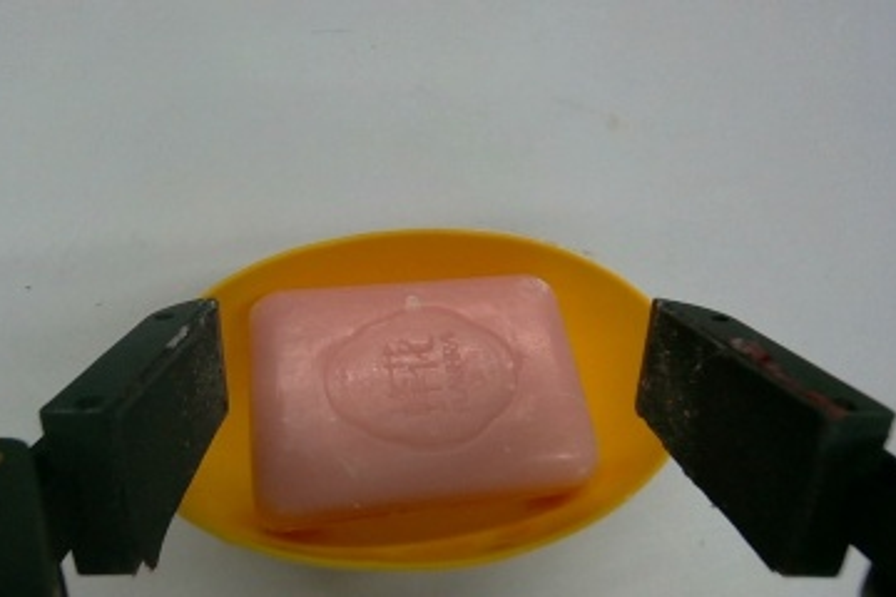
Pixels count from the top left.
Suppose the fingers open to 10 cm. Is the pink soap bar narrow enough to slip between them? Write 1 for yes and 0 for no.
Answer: 1
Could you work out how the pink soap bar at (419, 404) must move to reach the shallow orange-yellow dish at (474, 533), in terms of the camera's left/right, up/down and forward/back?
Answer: right by 1.2 cm, then down by 2.8 cm, then back by 0.0 cm
